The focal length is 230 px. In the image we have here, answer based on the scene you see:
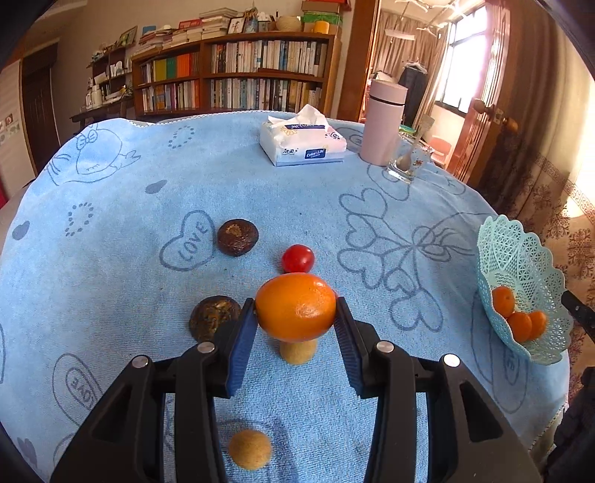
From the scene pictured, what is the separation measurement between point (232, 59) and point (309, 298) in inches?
60.05

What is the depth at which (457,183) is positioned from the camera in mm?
378

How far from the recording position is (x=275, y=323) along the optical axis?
0.10 m

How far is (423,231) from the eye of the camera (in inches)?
10.63

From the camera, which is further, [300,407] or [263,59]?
[263,59]

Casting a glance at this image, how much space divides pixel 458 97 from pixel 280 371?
415.7 centimetres

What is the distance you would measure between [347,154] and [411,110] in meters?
4.41

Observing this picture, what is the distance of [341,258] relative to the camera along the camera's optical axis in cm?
22.2

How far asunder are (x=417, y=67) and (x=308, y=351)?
16.120 ft

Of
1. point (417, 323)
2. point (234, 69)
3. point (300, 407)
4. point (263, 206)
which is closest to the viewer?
point (300, 407)

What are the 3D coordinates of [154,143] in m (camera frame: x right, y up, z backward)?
(-0.270, 0.195, -0.346)

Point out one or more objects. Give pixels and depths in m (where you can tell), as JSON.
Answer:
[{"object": "spoon", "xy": [408, 164], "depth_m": 0.352}, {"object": "red cherry tomato", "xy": [297, 259], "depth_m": 0.189}, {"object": "pink flask", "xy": [382, 122], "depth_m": 0.328}, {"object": "tissue pack", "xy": [302, 143], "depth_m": 0.318}, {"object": "pale green lattice basket", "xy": [520, 261]}, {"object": "bookshelf", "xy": [238, 74], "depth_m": 1.058}]

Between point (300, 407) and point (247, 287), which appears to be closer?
point (300, 407)

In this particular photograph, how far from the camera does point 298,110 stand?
1150 millimetres

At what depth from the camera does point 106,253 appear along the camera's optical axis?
0.599ft

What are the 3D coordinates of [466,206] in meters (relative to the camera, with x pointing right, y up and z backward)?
(0.314, 0.070, -0.328)

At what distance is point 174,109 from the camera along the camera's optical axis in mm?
1326

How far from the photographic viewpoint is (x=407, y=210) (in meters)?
0.30
